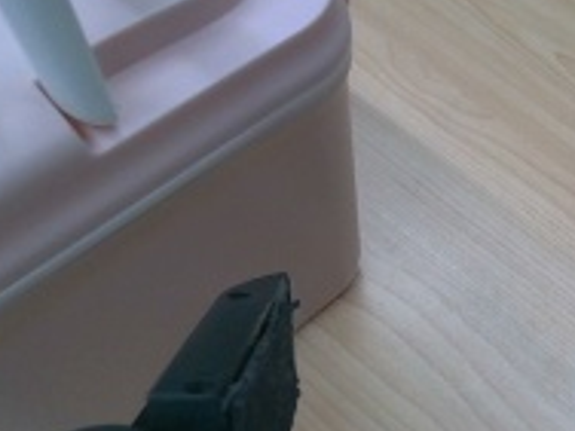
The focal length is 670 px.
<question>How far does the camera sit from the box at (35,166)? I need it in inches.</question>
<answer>6.1</answer>
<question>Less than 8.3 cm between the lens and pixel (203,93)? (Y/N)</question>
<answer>N</answer>
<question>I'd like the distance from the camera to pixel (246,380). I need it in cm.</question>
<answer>7.6</answer>
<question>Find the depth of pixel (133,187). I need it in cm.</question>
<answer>17.1</answer>
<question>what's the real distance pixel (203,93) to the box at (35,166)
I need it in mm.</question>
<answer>41</answer>
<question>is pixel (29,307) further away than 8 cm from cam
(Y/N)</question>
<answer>Y</answer>
